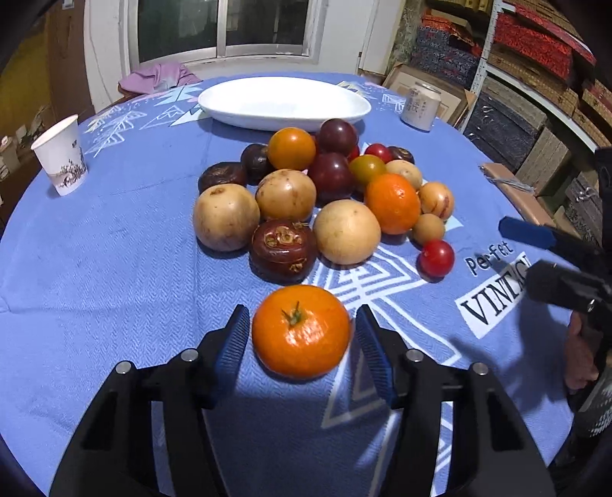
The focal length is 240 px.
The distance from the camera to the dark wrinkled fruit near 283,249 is 134 mm.
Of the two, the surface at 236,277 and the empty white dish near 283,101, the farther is the empty white dish near 283,101.
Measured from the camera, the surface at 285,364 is 87 mm away.
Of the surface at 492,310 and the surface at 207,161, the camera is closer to the surface at 492,310.
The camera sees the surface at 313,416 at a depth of 95 mm.
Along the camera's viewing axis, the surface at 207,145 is 237 mm out.
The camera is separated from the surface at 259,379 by 105 mm.
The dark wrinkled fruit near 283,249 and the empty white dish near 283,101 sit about 322 mm from each other.
